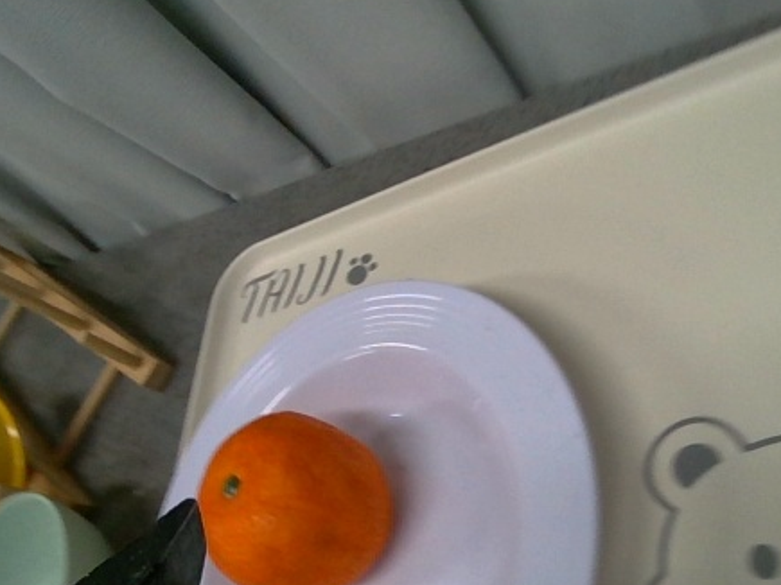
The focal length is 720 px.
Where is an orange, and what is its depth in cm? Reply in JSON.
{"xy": [293, 501], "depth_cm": 25.2}
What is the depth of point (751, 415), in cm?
24.1
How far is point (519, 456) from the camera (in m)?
0.269
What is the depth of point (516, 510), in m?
0.265
